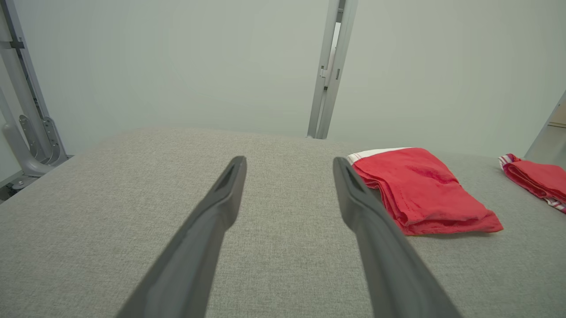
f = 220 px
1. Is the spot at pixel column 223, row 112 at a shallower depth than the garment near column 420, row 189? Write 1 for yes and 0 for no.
0
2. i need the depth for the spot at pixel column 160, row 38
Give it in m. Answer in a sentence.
Judging by eye, the spot at pixel column 160, row 38 is 0.686 metres from the camera.
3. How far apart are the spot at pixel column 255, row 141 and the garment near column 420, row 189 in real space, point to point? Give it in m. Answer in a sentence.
From the spot at pixel column 255, row 141 to the garment near column 420, row 189 it is 0.308 metres.
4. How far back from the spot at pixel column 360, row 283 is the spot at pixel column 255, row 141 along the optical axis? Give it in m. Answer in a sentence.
Relative to the spot at pixel column 360, row 283, the spot at pixel column 255, row 141 is further back by 0.246 metres.
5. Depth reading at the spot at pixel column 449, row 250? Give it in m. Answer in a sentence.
The camera sees the spot at pixel column 449, row 250 at a depth of 0.256 metres.
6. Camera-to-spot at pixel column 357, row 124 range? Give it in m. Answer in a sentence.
The spot at pixel column 357, row 124 has a depth from the camera of 0.831 metres.
